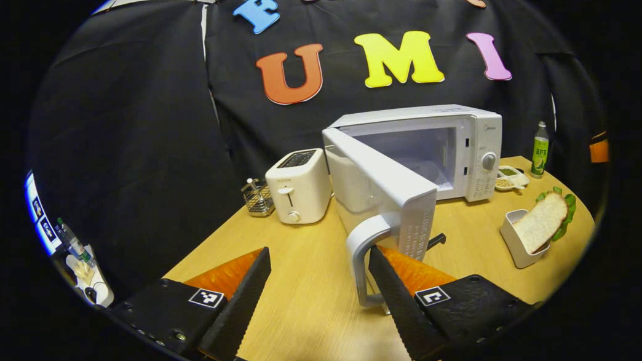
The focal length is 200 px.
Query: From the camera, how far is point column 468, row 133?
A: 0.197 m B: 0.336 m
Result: B
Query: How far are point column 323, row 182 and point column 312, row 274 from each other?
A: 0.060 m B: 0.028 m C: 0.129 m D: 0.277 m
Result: D
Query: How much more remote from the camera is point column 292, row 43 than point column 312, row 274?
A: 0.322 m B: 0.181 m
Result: A
